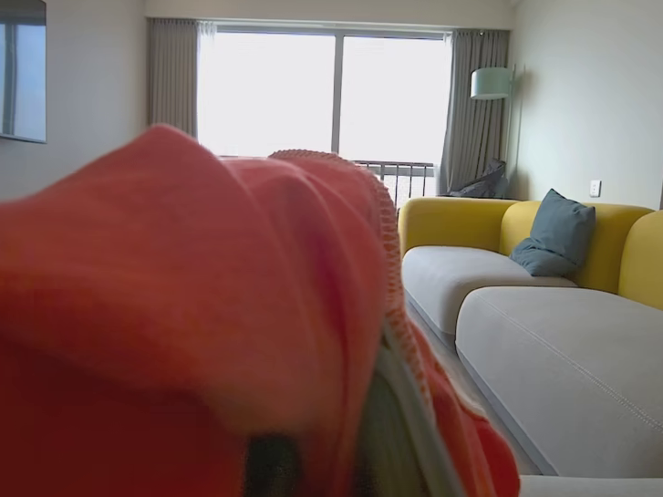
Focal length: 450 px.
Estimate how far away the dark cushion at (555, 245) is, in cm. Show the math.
Real size ≈ 31.4 cm
Opposite edges: (537, 276), (580, 204)
Size in the image = sqrt((580 - 537)^2 + (276 - 204)^2) = 84 px
Depth = focal length * real size / size in the image = 450 * 31.4 / 84 = 168.2 cm
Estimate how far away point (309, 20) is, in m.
3.592
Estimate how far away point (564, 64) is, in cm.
260.1
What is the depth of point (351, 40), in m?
3.810
